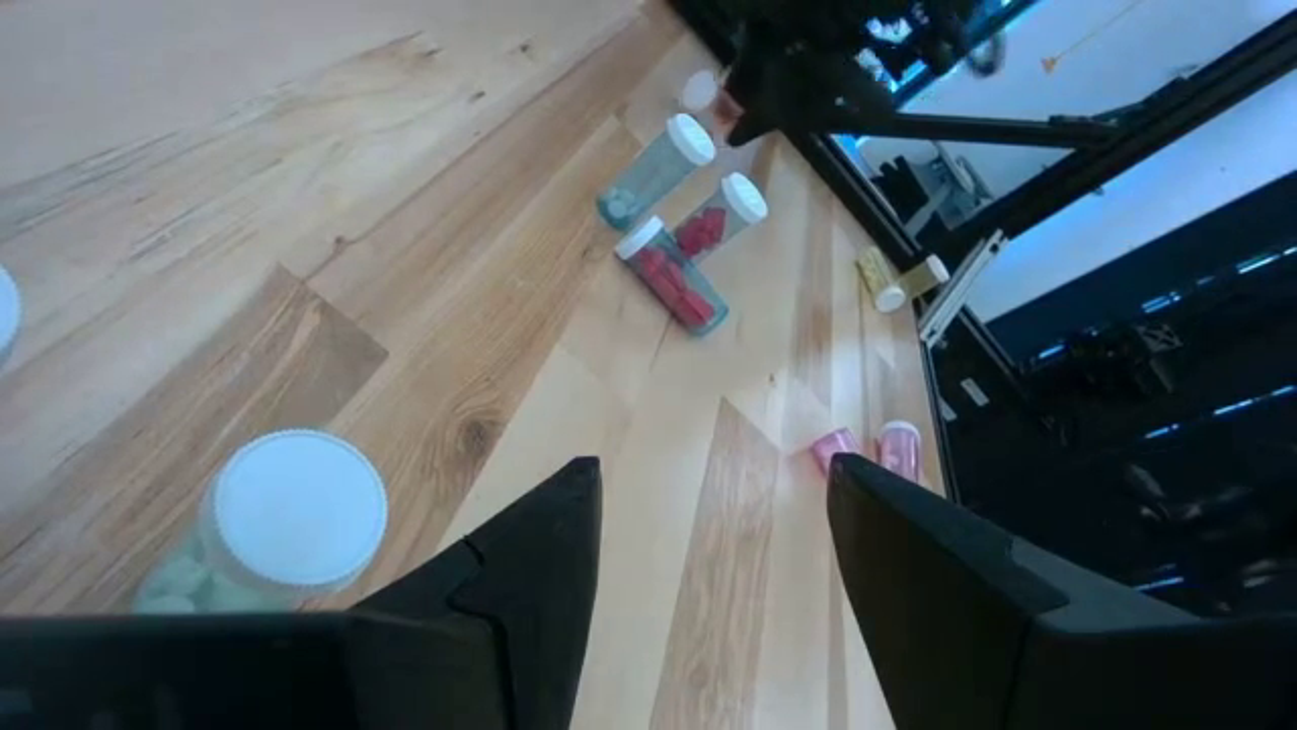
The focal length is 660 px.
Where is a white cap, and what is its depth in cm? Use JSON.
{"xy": [692, 138], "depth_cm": 30.6}
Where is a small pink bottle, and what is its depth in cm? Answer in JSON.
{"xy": [898, 443], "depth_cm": 43.1}
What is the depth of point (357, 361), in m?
0.195
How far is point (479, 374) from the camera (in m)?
0.227
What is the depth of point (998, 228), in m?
0.693
